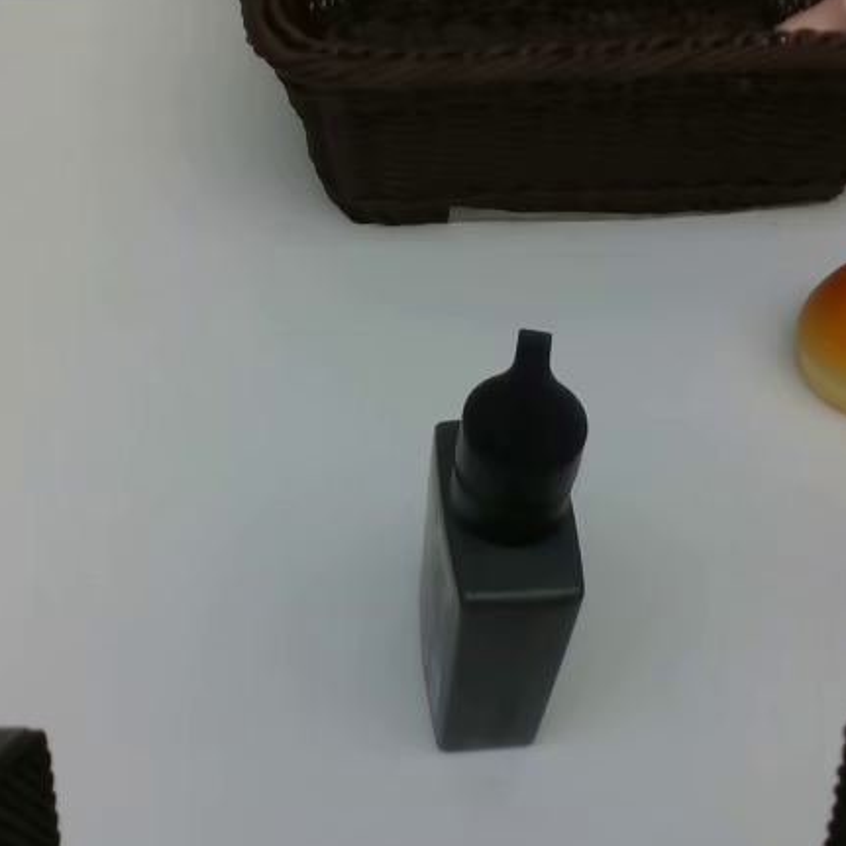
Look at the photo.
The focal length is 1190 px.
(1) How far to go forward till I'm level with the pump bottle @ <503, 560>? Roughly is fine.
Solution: 15 centimeters
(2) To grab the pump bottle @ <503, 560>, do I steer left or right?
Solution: Right
